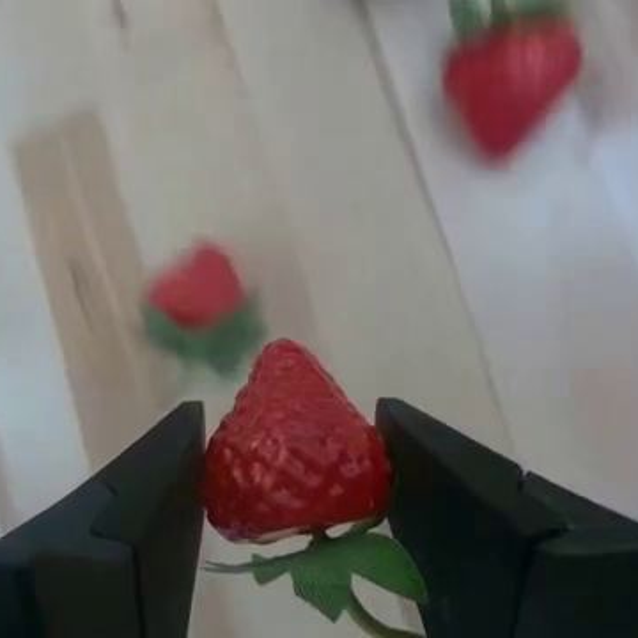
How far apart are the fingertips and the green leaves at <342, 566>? That's about 27 millimetres.
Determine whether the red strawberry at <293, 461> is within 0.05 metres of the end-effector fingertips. yes
